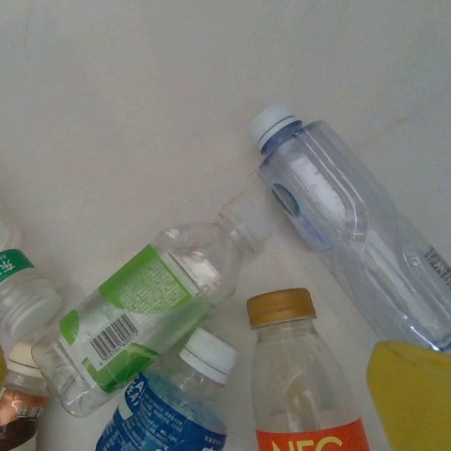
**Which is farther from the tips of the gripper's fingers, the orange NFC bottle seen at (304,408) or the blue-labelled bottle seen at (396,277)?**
The blue-labelled bottle

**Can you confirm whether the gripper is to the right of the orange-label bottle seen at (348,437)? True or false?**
False

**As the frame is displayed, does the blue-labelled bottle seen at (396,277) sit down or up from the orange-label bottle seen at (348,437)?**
Up

